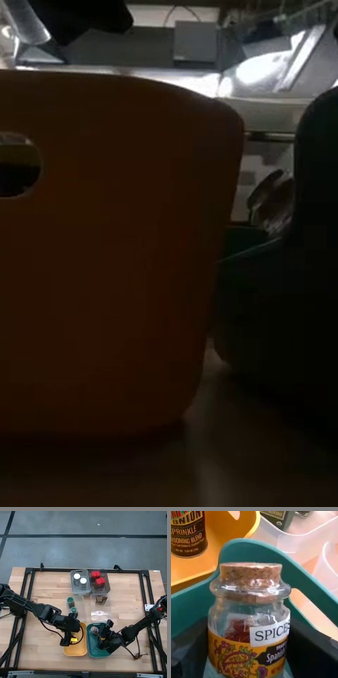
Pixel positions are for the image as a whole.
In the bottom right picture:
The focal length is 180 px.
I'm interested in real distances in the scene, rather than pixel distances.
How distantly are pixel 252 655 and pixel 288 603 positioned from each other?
0.064 m

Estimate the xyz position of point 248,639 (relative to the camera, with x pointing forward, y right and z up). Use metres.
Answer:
(0.085, -0.003, -0.021)

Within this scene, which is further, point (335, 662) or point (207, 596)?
point (207, 596)

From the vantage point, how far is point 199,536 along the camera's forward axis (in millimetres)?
201

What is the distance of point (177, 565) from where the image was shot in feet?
0.688

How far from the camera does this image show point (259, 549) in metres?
0.131

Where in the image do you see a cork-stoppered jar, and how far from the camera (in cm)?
(249, 632), 8.4 cm

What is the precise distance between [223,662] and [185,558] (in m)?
0.167

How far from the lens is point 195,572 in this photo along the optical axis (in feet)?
0.677

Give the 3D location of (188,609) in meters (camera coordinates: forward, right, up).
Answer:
(0.146, -0.057, -0.013)

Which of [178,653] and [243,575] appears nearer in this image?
[178,653]

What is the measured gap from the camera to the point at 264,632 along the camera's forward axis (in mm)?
86

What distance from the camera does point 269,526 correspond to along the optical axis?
0.584ft

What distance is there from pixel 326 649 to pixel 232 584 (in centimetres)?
4.7

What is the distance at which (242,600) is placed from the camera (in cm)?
8.5

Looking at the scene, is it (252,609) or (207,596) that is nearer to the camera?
(252,609)

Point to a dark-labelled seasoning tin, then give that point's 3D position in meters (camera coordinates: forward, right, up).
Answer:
(181, 523), at (0.178, -0.076, 0.074)

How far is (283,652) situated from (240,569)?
0.151 ft

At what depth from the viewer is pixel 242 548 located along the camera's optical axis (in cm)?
13.3
